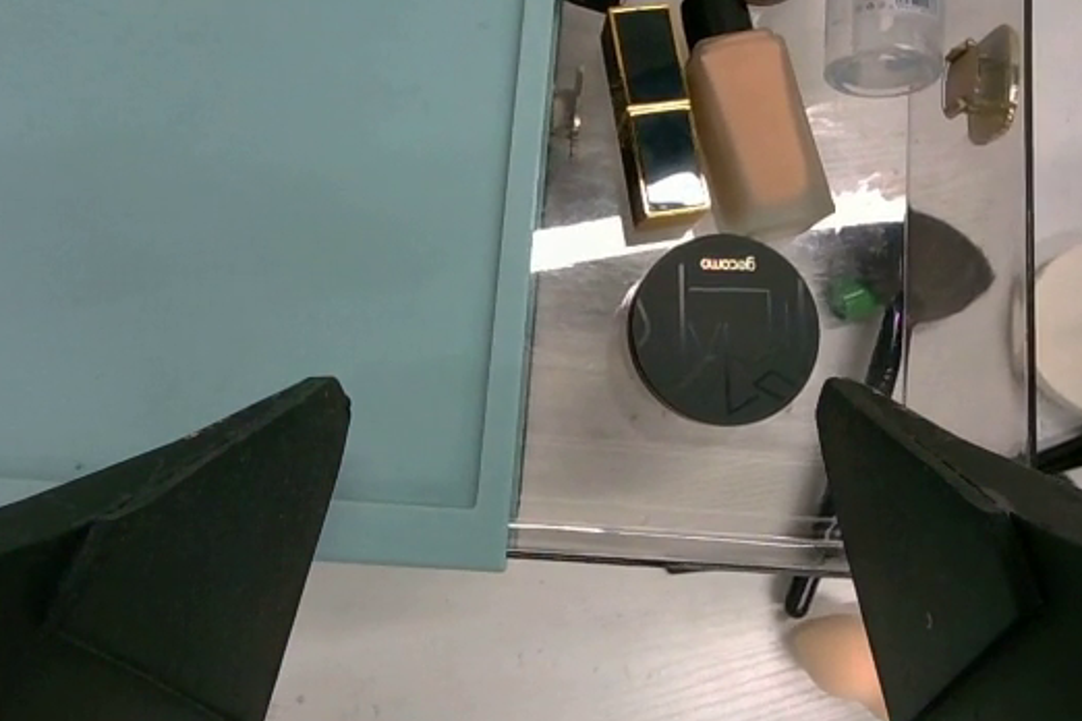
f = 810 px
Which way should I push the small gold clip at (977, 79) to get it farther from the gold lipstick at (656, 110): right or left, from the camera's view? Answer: right
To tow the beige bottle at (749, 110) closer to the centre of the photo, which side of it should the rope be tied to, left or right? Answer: left
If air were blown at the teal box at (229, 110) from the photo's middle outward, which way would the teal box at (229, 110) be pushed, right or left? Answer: left
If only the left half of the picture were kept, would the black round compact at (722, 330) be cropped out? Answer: yes
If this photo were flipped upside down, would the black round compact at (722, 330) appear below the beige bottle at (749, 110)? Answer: no
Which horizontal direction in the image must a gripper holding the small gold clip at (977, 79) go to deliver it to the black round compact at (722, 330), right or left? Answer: left
